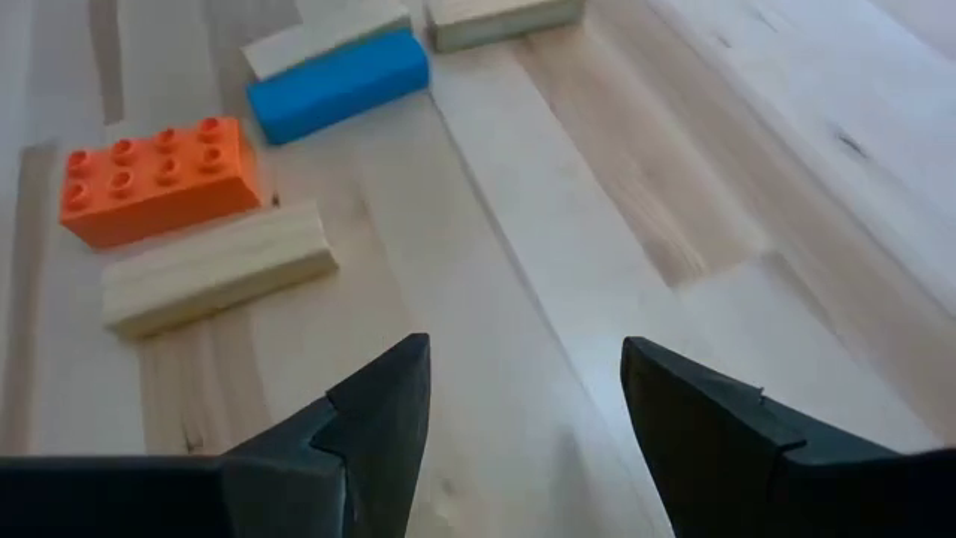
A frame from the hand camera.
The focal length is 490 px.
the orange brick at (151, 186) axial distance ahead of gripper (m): 0.077
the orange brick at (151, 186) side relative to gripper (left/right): left
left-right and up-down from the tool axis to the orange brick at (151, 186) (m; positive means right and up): [-0.131, 0.024]
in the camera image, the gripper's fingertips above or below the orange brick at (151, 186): below
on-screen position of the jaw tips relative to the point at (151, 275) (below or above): below
